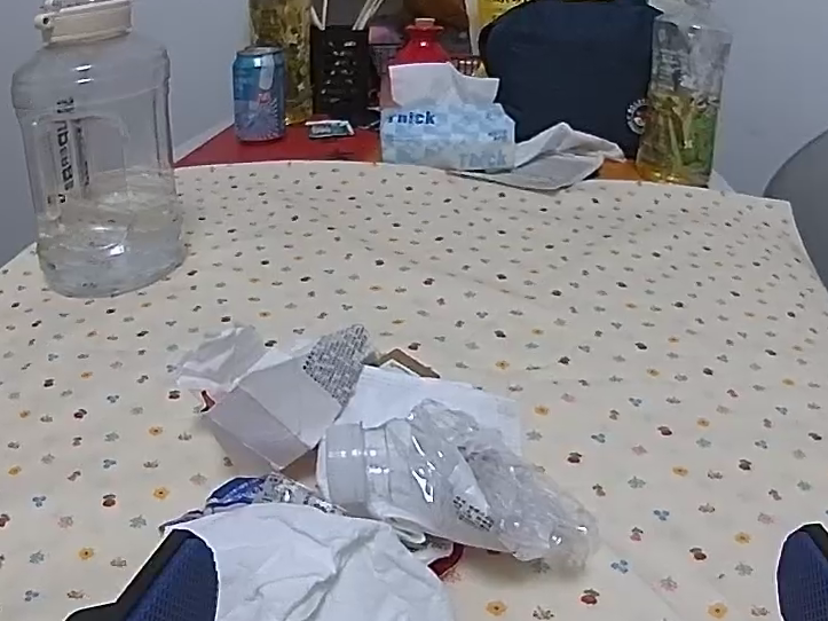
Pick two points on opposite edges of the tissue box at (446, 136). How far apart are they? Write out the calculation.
Actual size: about 13.6 cm
Opposite edges: (380, 136), (513, 136)
Size in pixels = 513 - 380 = 133 px
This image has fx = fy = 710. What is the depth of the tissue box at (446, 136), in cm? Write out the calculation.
Distance from the camera = focal length * actual size / size in pixels = 710 * 13.6 / 133 = 72.6 cm
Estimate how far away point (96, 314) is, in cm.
43.3
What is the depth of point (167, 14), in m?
1.046
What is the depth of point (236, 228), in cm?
57.4
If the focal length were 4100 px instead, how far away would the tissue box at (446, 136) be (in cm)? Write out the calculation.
Distance from the camera = focal length * actual size / size in pixels = 4100 * 13.6 / 133 = 419.2 cm
